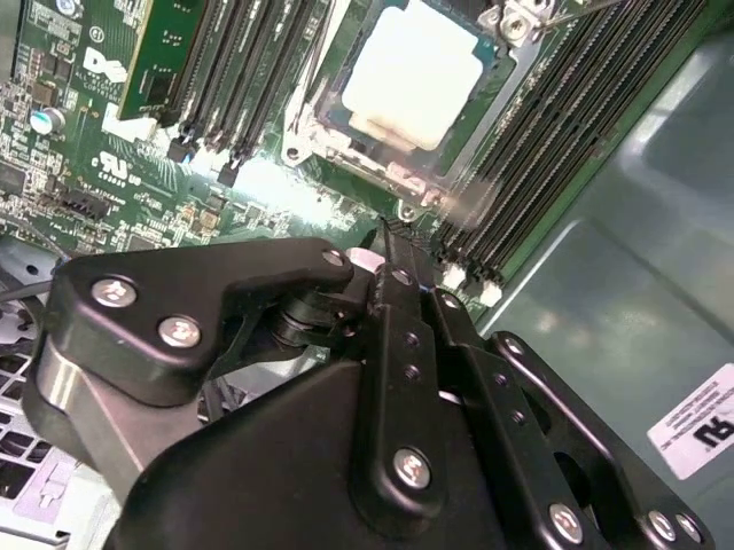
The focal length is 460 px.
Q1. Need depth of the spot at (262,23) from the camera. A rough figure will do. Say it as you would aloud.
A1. Sixteen centimetres

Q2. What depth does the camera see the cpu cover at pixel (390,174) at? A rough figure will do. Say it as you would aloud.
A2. Nineteen centimetres

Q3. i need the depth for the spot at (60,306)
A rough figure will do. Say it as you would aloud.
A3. Six centimetres

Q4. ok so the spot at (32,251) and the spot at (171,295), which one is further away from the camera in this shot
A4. The spot at (32,251)

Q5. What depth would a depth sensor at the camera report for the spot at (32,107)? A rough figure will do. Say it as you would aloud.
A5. Eighteen centimetres

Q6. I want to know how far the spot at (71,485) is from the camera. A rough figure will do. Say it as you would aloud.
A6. Seventeen centimetres

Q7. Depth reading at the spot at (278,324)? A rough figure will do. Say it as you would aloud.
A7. Eleven centimetres

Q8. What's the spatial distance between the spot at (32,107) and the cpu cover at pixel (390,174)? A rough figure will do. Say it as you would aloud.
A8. Fourteen centimetres

